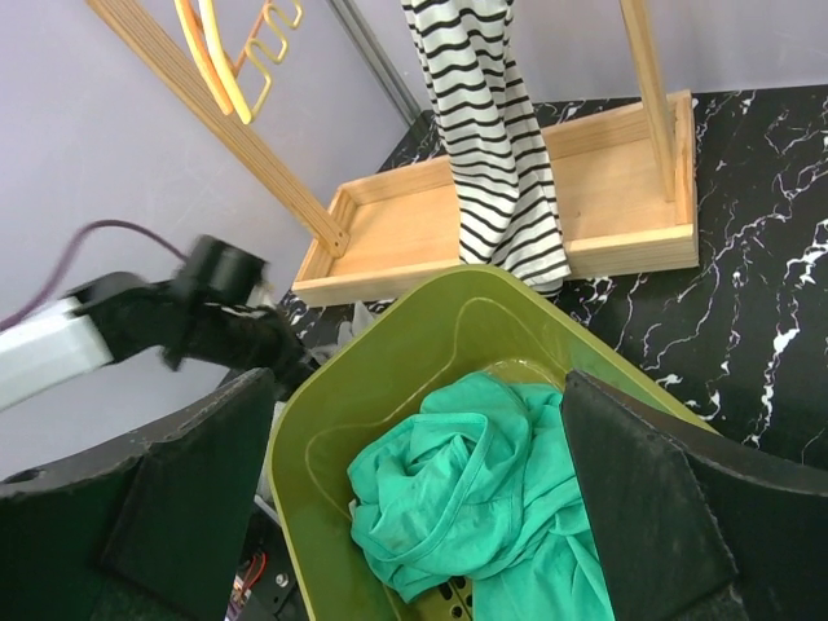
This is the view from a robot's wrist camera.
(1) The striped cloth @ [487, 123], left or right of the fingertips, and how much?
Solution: right: 6.6cm
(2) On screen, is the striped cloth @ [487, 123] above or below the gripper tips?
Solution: above
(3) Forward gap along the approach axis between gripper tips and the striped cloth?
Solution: 35.4cm
